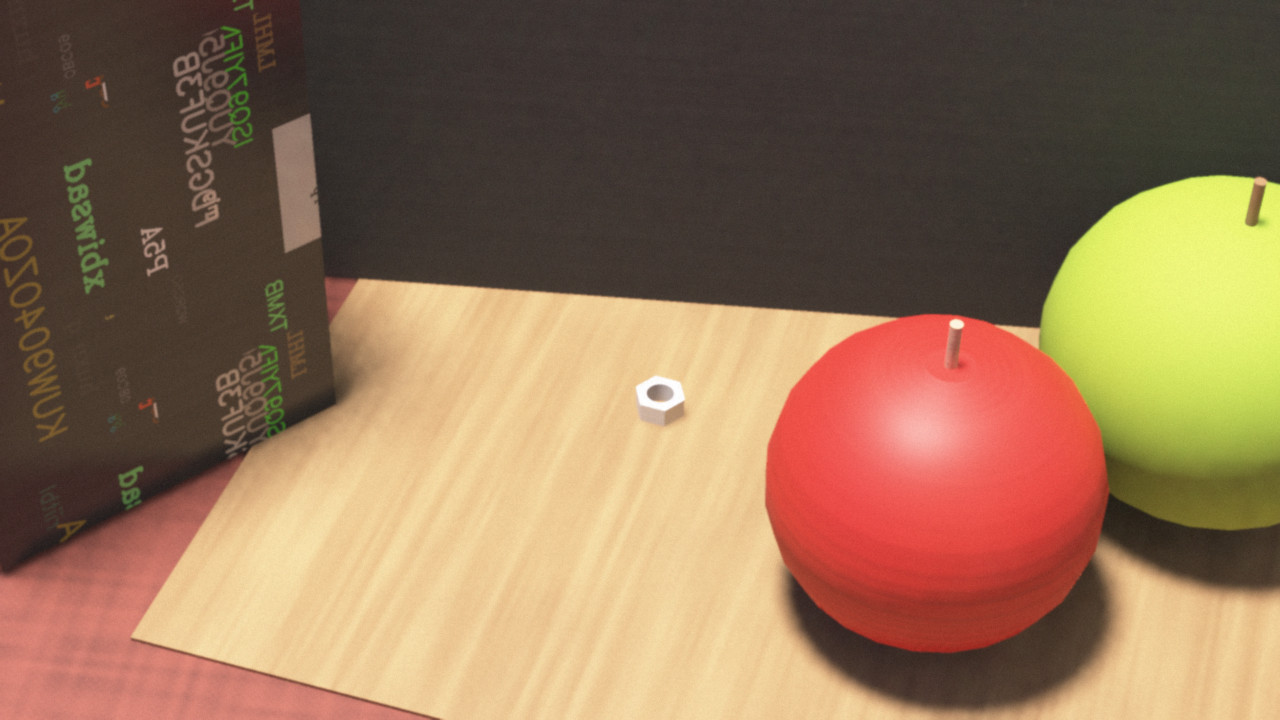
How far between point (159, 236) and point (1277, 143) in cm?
23.3

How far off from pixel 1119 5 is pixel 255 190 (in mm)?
179

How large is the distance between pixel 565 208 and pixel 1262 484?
16.6 cm

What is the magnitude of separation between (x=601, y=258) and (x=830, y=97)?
69 mm

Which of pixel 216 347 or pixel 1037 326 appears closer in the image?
pixel 216 347

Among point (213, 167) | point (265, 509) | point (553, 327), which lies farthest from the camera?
point (553, 327)

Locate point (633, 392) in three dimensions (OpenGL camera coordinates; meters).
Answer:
(-0.001, -0.007, -0.529)

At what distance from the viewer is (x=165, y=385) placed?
1.594 feet

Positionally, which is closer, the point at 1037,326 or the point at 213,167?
the point at 213,167

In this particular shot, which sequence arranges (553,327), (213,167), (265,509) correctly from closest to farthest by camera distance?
(213,167), (265,509), (553,327)

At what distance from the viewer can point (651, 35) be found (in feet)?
1.65

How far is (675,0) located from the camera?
498 mm

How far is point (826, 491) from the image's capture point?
0.44 m

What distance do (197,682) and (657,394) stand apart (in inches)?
4.77

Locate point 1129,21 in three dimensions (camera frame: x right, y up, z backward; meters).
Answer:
(0.100, 0.069, -0.491)

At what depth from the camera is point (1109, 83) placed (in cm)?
50.1

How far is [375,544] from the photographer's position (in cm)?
49.3

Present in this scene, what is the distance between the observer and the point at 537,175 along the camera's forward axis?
531mm

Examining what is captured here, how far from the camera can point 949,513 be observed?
433mm

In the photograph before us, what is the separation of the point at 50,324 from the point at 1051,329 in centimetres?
19.7

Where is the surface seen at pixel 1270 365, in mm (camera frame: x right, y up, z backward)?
(120, -1, -454)

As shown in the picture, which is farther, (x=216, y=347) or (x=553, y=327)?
(x=553, y=327)

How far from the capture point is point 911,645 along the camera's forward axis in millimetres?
454
